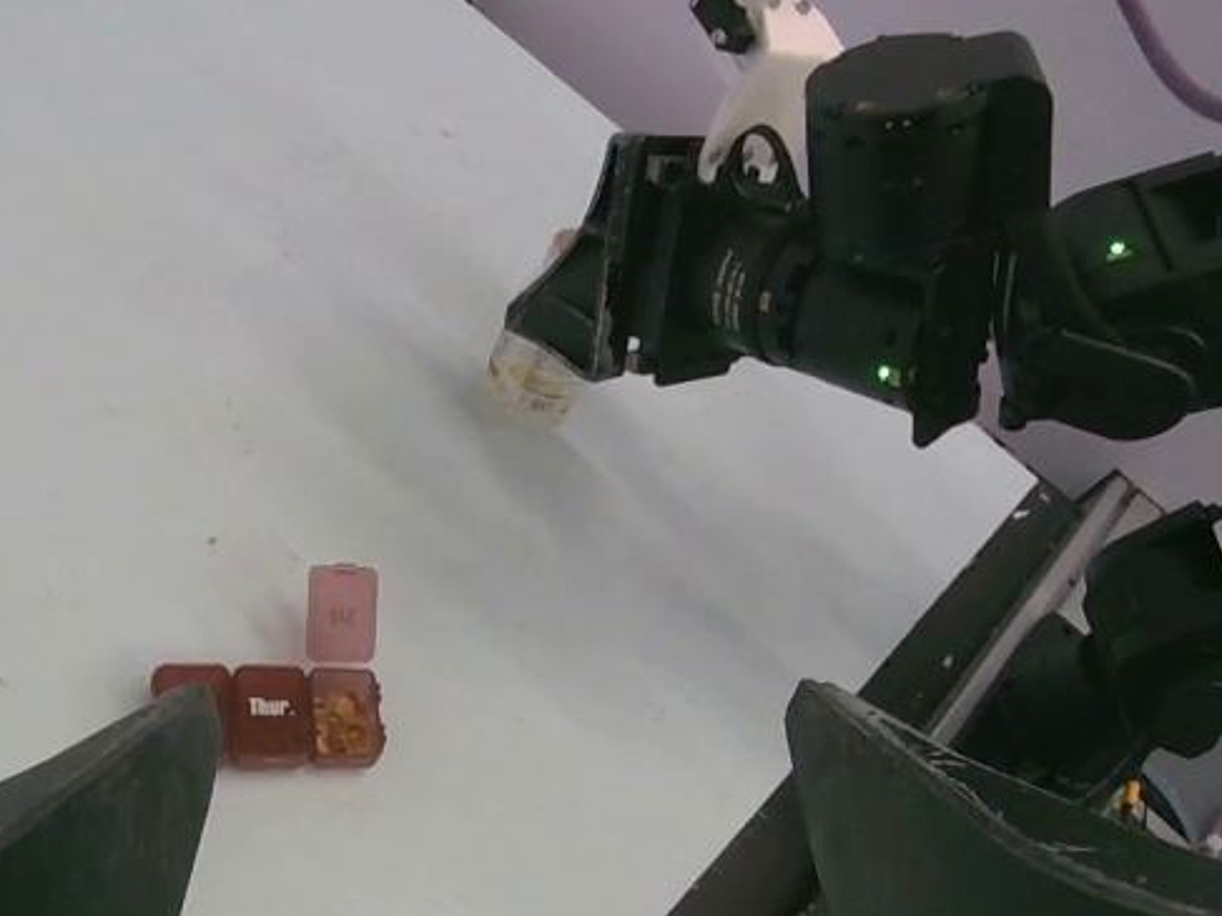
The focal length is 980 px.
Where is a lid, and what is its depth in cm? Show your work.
Pixel: (340, 633)
Opposite edges: (342, 565), (342, 661)
Span in pixels = 661 - 565 = 96 px
Real span ≈ 3.8 cm
Distance = focal length · real span / span in pixels = 980 · 3.8 / 96 = 38.8 cm
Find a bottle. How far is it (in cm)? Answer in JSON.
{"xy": [535, 382], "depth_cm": 49.4}
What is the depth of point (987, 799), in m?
0.096
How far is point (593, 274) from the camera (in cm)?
42.0
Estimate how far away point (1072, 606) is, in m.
0.610
